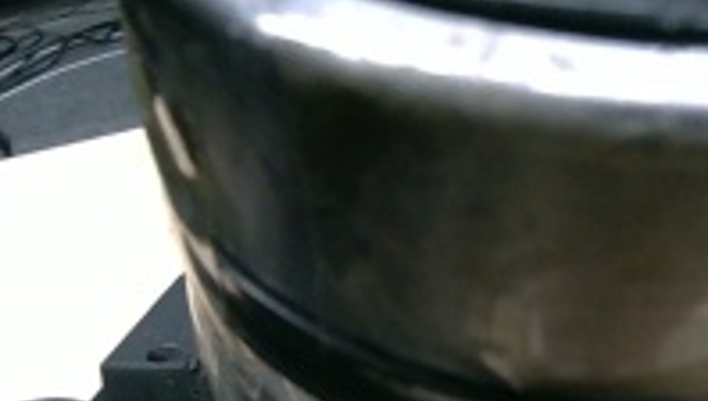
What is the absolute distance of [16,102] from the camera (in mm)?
1861

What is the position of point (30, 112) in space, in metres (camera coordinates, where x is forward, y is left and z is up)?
(1.817, 0.694, 0.187)

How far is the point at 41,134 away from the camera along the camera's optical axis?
1.739m

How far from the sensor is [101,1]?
220.3cm

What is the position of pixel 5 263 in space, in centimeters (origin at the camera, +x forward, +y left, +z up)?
(43.0, 17.8, -3.3)

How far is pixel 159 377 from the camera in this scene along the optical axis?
7.8cm

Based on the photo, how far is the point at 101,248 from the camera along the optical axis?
0.422 m

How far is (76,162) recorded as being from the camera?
1.491 feet

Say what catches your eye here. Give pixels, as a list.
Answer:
- wide silver lid (638,41)

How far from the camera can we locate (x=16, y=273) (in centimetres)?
42.3

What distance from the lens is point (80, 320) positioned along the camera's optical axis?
39.4cm
